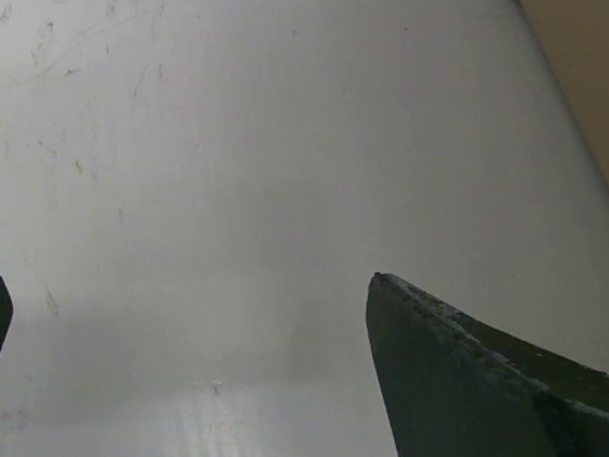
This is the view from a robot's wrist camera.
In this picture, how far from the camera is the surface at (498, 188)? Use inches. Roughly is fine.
9 inches, roughly.

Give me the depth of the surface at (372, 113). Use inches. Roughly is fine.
Close to 9 inches.

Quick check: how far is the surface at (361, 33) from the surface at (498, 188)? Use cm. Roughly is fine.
My estimate is 7 centimetres.

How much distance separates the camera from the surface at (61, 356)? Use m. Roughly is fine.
The depth is 0.17 metres.

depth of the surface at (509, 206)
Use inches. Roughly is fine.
Close to 9 inches.

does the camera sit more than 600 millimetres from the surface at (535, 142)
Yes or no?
no

